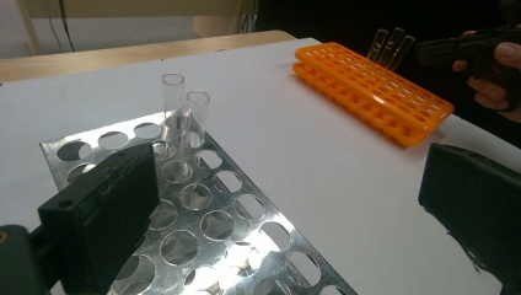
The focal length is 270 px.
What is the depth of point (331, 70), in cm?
41.5
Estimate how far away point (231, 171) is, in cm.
18.2
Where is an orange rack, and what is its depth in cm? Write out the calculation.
Position in the image: (398, 107)
Endpoints: (295, 54), (434, 128)
Apparent size = √((434 - 295)² + (128 - 54)²) = 157 px
Actual size ≈ 23.4 cm
Distance from the camera = focal length × actual size / apparent size = 270 × 23.4 / 157 = 40.2 cm
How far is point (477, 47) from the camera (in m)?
0.34
